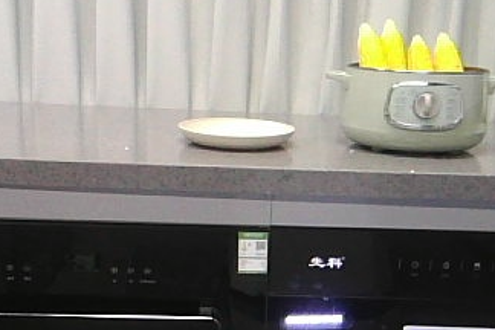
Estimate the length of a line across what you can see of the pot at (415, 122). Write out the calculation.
Actual size ≈ 12.3 cm
Edge pixels: (415, 150), (417, 72)
Apparent size = √((417 − 415)² + (150 − 72)²) = 78 px
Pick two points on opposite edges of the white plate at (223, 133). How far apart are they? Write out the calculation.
Actual size ≈ 18.0 cm
Edge pixels: (184, 133), (292, 133)
Apparent size = 292 − 184 = 108 px
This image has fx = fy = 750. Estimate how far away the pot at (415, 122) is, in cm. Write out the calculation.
Distance = focal length × actual size / apparent size = 750 × 12.3 / 78 = 118.3 cm
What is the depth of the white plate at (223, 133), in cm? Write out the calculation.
Distance = focal length × actual size / apparent size = 750 × 18.0 / 108 = 125.0 cm
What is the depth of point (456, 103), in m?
1.20
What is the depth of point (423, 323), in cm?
114.4
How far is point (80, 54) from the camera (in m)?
1.68
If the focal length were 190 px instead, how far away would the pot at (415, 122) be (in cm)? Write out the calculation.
Distance = focal length × actual size / apparent size = 190 × 12.3 / 78 = 30.0 cm
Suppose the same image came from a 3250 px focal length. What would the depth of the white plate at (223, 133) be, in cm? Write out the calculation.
Distance = focal length × actual size / apparent size = 3250 × 18.0 / 108 = 541.7 cm
